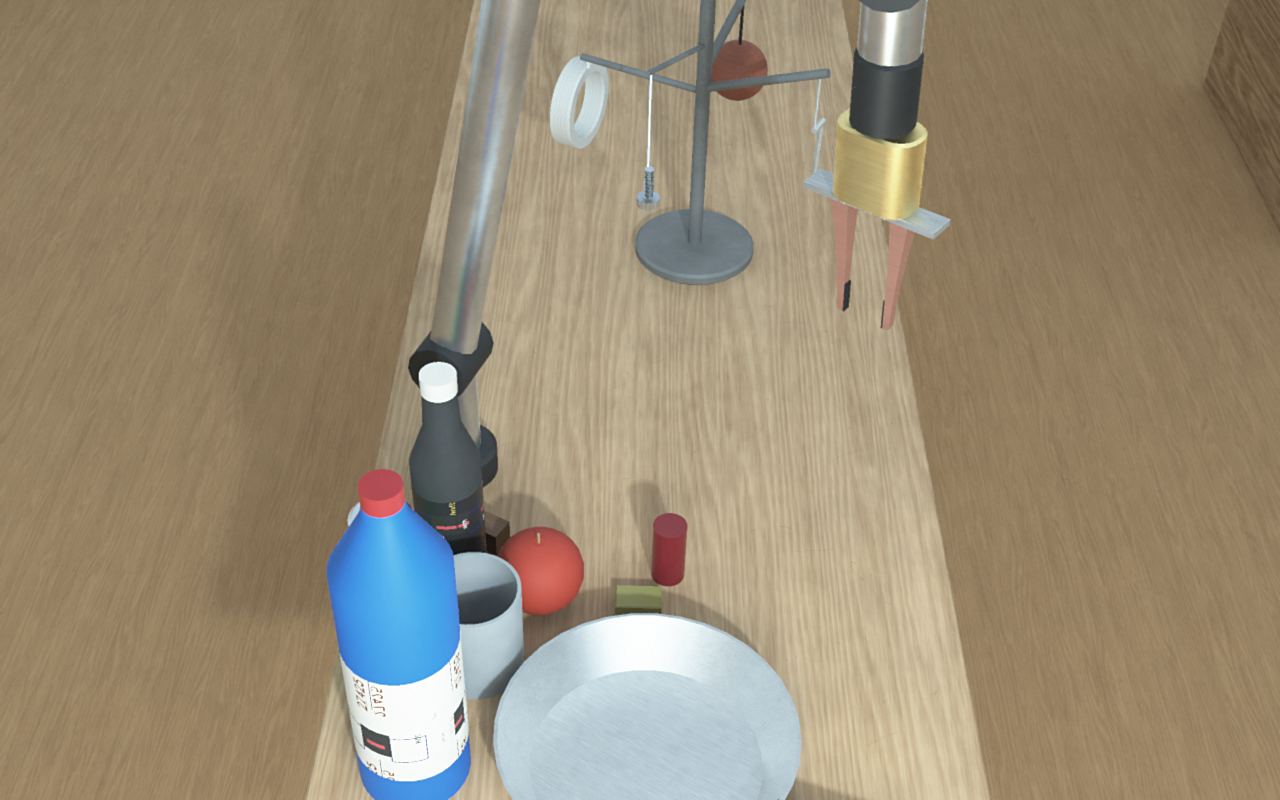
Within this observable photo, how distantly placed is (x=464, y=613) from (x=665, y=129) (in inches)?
33.50

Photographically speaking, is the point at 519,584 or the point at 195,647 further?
the point at 195,647

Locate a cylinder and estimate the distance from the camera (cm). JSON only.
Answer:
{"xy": [669, 549], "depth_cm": 132.0}

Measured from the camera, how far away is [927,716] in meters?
1.251

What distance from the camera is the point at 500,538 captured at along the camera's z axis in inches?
53.93

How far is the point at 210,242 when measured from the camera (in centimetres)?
278.4

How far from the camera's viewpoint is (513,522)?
1.407m

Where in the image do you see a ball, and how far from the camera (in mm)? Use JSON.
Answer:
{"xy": [738, 67], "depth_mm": 1651}

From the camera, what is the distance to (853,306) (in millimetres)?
1667

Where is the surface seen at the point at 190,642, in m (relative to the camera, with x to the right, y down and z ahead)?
(-0.618, 0.333, 2.079)

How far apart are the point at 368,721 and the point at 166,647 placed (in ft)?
3.512

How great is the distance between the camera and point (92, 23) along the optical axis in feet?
11.166

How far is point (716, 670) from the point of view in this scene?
126.0cm

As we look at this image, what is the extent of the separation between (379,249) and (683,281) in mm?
1224

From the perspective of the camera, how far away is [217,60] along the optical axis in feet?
10.796

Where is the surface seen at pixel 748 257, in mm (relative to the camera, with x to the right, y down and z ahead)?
(123, -161, 1710)

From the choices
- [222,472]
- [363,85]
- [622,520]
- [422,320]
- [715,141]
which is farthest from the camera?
[363,85]

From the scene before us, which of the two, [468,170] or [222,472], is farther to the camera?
[222,472]

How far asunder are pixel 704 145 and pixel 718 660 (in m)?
0.622
